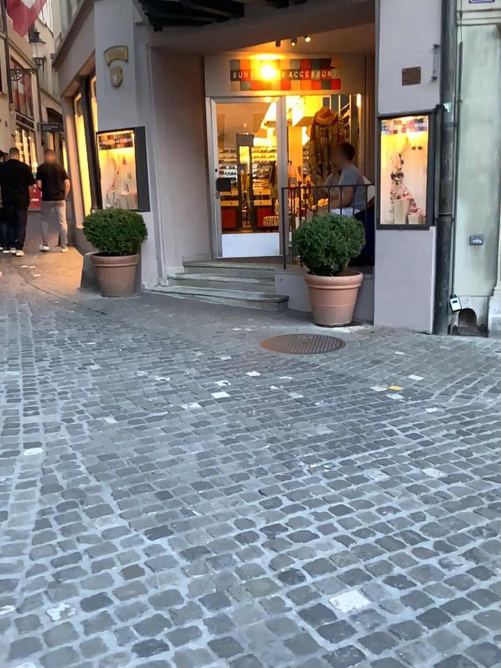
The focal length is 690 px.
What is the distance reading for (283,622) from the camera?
2.08 m

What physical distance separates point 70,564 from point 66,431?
139cm

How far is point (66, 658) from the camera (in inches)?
76.7

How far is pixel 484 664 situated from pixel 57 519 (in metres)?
1.68

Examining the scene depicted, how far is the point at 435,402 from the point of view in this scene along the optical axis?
4.29 m

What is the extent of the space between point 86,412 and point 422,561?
2.29m

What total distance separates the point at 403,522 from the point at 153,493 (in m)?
1.06

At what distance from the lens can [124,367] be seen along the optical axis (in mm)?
5004

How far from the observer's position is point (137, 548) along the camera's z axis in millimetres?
2536

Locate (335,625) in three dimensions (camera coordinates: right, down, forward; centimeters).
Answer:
(25, 87, 206)

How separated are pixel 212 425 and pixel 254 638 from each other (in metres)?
1.89

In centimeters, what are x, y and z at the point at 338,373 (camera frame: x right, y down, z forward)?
(63, 29, 494)

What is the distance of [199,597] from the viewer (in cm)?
222

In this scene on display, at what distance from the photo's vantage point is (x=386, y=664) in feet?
6.20

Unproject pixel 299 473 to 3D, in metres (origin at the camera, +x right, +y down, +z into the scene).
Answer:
(0.23, 0.65, 3.22)

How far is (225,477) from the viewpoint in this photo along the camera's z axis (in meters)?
3.17

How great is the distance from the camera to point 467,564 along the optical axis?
2403mm
